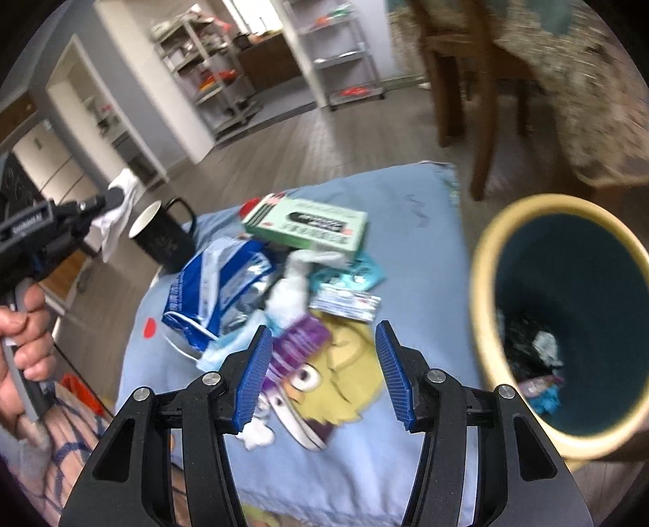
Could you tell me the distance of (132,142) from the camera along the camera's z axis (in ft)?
7.048

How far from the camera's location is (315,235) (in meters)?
0.255

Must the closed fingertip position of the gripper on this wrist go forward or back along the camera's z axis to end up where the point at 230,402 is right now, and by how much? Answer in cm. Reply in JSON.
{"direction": "back", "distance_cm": 6.2}

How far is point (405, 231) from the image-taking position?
263 mm

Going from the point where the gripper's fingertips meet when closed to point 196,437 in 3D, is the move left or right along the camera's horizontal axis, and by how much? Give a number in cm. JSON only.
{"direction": "left", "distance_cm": 3.5}

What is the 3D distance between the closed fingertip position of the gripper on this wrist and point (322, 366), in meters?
0.101

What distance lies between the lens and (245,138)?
1.610 metres

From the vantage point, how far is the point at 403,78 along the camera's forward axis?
1.194m

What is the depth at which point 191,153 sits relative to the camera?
1.711 m

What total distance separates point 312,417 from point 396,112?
1.255 metres

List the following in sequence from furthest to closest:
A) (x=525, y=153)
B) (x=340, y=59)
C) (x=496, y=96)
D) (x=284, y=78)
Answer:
(x=284, y=78) > (x=340, y=59) > (x=525, y=153) > (x=496, y=96)

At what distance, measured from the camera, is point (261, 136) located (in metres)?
1.479

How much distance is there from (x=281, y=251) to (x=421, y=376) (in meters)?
0.229

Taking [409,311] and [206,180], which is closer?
[409,311]

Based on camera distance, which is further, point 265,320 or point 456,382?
point 265,320

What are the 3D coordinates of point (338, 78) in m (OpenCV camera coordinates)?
(0.084, -1.173, 1.220)

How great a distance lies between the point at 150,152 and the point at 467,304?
2.477 m

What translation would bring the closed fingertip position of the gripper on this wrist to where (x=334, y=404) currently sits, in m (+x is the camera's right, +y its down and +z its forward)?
(0.007, 0.078, 0.058)

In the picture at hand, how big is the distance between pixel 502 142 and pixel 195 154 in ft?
6.919

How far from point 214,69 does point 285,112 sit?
793mm

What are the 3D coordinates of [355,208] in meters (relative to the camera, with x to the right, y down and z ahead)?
(0.039, -0.077, 0.315)

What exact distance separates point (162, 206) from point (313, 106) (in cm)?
157.2

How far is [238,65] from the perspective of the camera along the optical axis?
1824 millimetres

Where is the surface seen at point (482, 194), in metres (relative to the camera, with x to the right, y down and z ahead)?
(0.402, -0.189, 0.529)

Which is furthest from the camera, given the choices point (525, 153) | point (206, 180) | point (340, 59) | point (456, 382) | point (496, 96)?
point (206, 180)

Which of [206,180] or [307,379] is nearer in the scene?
[307,379]

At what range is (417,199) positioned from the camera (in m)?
0.281
